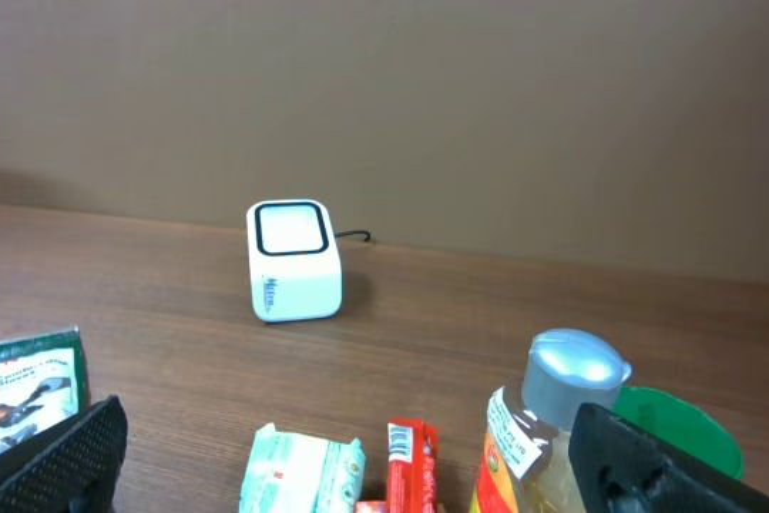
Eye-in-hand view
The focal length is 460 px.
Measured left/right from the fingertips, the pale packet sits 2.7 cm to the left.
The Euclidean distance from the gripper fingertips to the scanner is 36.4 cm.
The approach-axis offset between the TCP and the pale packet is 12.0 cm.
